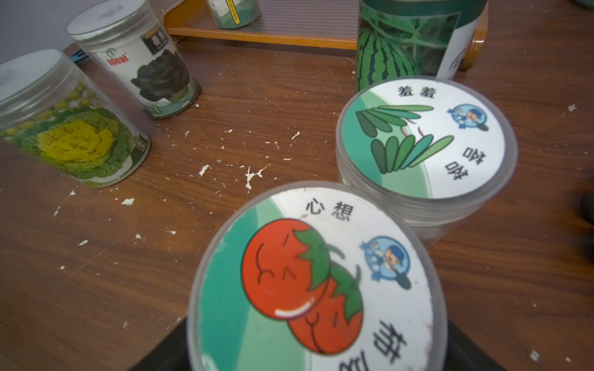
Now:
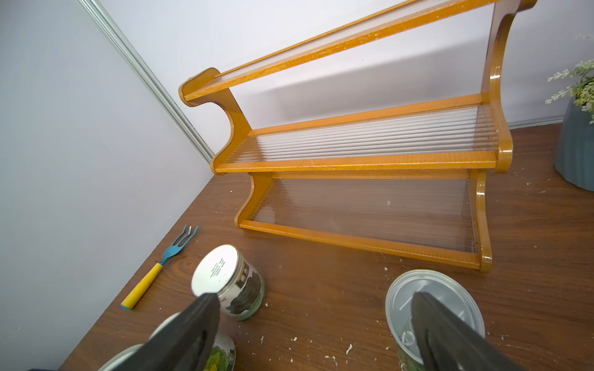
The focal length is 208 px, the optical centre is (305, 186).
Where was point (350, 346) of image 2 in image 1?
[297, 133]
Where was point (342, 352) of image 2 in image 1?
[286, 138]
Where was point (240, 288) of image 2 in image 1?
[152, 55]
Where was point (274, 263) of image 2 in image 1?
[213, 69]
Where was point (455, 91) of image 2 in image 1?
out of view
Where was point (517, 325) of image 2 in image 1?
hidden
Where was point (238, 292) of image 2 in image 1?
[147, 58]
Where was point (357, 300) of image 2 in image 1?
[313, 99]
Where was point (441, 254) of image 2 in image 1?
hidden
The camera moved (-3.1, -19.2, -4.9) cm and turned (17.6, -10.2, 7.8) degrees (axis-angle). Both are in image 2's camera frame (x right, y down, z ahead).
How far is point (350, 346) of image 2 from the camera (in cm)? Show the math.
In image 1: (297, 133)
Lens distortion: small, but non-square pixels can throw off triangulation
Depth by eye: about 29.1 cm
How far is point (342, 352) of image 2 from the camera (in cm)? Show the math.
In image 1: (286, 138)
Lens distortion: small, but non-square pixels can throw off triangulation
Depth by eye: about 29.0 cm
